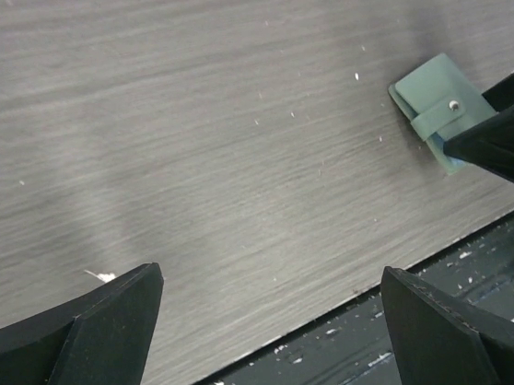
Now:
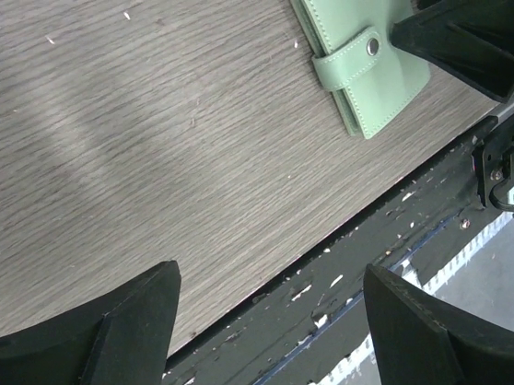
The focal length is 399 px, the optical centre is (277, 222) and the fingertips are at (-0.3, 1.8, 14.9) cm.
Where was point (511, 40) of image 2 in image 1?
out of view
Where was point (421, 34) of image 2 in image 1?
[463, 148]
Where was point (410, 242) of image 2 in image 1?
[470, 295]
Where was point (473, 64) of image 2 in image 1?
[501, 162]
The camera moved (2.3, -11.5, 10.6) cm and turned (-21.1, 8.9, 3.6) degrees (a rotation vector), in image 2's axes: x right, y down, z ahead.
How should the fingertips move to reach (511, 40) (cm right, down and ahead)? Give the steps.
Same point in image 1: out of view, so can't triangulate
Estimated depth ~ 20.7 cm
Right of the camera ~ 12.3 cm
Down from the camera ~ -9.5 cm
Offset = (right, down, depth) - fingertips = (12.3, -9.5, 20.7) - (-0.3, 1.8, 14.9) = (12.6, -11.3, 5.8) cm
If I closed now, would that point be between the fingertips? no
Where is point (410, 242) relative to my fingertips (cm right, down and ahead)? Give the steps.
Same point in image 1: (470, 295)
Lens distortion: small
With the camera's turn undone = (470, 295) rotated by (21.1, -8.9, -3.6) degrees = (398, 136)
Parallax in y = 136 - 242 = -106 px
Pixels from centre = 136 - 222 = -86 px
Depth = (focal length * move down - pixels from centre * move ahead) / parallax = (399 * (-11.5) - (-86) * 10.6) / (-106) = (-4588.5 - (-911.6)) / (-106) = -3676.9 / (-106) = 34.7 cm
Right of the camera = (x - centre x) * depth / focal length = (410 - 277) * 34.7 / 399 = 11.6 cm
Down from the camera = (y - centre y) * depth / focal length = (242 - 222) * 34.7 / 399 = 1.7 cm
Offset = (right, down, depth) - fingertips = (11.6, 1.7, 34.7) - (-0.3, 1.8, 14.9) = (11.9, -0.1, 19.8) cm
If I closed now, would that point be between the fingertips? no
